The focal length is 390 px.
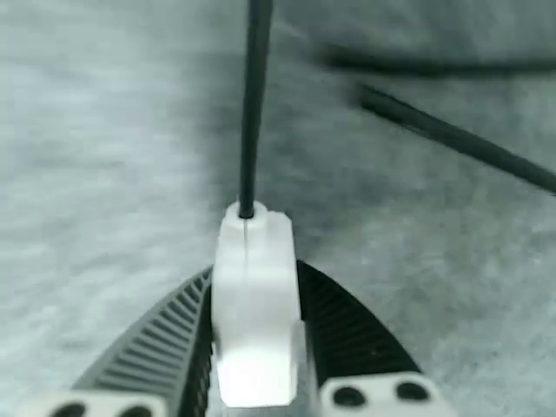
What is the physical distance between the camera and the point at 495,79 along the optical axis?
10.5 cm

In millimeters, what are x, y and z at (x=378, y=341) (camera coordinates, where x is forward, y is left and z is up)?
(91, -24, -31)

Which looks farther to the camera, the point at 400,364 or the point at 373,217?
the point at 373,217

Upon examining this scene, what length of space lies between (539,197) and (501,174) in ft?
0.06

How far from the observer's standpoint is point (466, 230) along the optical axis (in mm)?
138

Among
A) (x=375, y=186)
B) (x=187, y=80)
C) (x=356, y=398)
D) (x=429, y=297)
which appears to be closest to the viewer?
(x=356, y=398)

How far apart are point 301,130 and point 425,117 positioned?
0.04 m

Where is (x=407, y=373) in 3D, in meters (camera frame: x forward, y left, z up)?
(0.081, -0.027, -0.034)

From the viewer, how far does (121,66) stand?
0.10 metres

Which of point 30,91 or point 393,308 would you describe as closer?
point 30,91

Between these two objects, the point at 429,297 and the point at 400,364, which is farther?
the point at 429,297

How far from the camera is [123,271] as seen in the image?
153 mm

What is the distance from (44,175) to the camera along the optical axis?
12.5cm

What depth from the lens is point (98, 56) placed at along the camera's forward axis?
0.10 m

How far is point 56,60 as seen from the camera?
0.10m

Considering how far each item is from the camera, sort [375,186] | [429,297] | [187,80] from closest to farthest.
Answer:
[187,80] → [375,186] → [429,297]

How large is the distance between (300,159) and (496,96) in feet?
0.19

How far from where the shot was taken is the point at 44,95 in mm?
108

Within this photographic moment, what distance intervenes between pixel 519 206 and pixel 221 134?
0.10 m

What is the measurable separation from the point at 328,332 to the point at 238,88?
68mm

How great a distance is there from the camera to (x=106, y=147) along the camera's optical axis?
0.389ft

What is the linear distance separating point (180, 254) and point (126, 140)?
0.160ft

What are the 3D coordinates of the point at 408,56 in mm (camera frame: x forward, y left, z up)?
(102, -34, 40)
